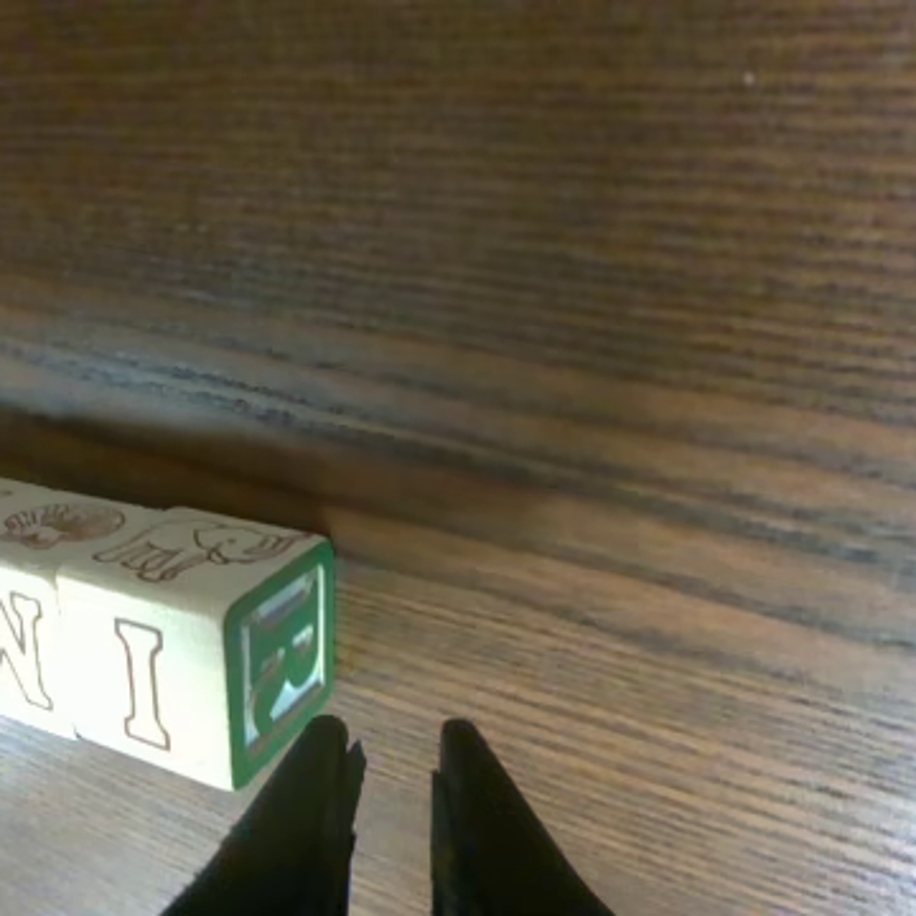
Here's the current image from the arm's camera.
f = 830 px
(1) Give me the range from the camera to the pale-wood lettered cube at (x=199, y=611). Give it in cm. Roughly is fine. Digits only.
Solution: 11
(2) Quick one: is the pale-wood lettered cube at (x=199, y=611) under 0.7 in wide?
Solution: No.
